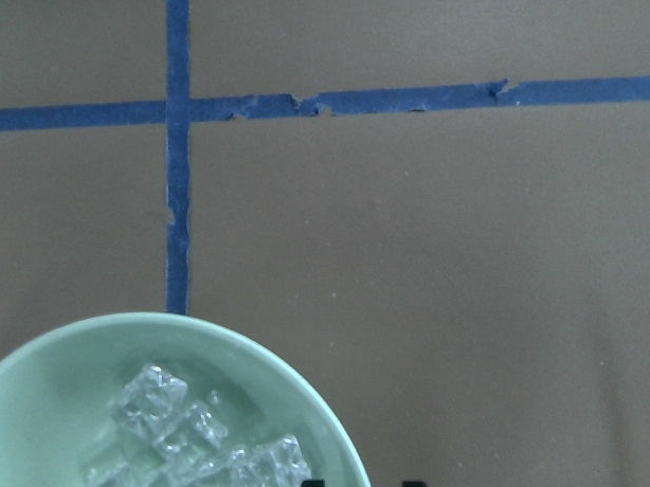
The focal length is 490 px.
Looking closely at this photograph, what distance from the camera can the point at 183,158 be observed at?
0.203 meters

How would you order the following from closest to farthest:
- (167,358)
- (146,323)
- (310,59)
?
(146,323), (167,358), (310,59)

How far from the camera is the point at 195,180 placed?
0.202 m

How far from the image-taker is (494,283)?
19.0 centimetres

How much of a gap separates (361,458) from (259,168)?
12.1 cm

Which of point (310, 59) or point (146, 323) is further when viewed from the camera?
point (310, 59)

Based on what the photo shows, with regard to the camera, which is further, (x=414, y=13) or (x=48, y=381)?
(x=414, y=13)

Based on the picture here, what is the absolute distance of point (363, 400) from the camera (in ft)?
0.624

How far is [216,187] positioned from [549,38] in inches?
5.80

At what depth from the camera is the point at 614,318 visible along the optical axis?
0.611 ft

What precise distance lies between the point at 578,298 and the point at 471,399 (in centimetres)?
5.7

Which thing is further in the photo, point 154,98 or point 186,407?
point 154,98

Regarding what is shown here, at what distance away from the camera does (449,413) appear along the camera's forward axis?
18.8cm

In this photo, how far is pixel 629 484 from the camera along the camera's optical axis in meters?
0.181

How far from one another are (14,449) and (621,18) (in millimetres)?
280

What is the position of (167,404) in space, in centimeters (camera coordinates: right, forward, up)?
(-5.9, 18.4, -6.1)

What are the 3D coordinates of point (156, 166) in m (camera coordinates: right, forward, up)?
(-0.070, 0.204, 0.032)

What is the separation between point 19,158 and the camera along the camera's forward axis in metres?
0.208

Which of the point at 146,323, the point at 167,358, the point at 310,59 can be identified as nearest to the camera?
the point at 146,323

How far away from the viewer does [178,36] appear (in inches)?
8.18

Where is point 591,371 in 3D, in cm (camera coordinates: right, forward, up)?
(10.1, 18.5, -4.8)

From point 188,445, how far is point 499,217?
0.484 ft
